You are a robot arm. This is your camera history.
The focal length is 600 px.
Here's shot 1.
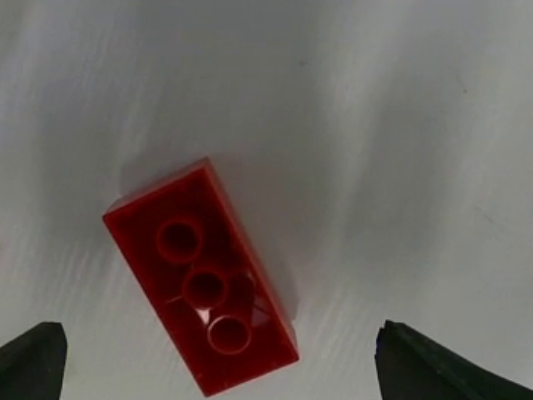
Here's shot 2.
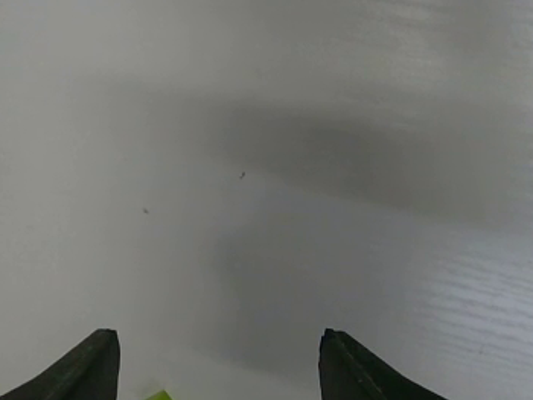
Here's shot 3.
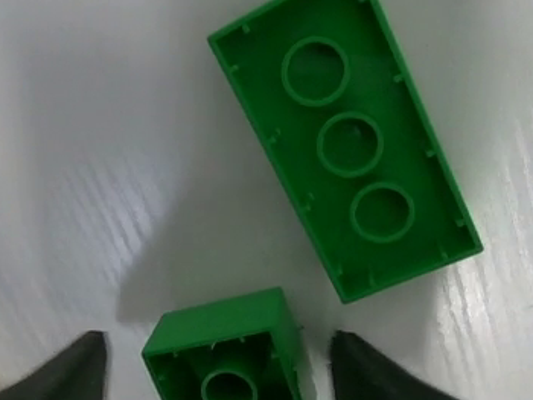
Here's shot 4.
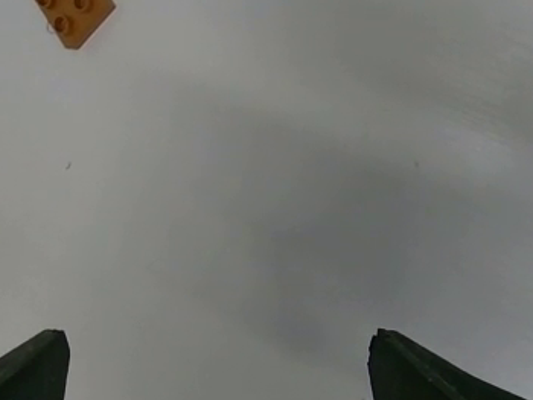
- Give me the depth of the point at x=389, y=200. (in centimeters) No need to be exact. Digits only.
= 25
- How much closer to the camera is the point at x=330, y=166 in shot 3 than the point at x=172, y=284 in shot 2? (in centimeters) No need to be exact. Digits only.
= 10
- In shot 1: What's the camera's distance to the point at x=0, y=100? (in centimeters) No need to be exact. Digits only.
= 17
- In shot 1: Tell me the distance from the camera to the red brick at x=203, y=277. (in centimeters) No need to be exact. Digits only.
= 17
